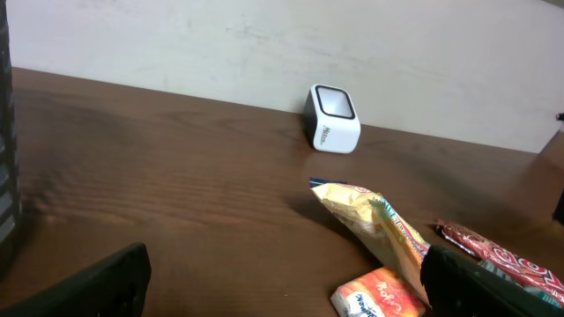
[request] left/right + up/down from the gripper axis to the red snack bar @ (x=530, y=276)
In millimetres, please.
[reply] 312mm to the right, 219mm down.
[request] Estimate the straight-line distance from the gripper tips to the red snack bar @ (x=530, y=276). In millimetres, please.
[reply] 424mm.
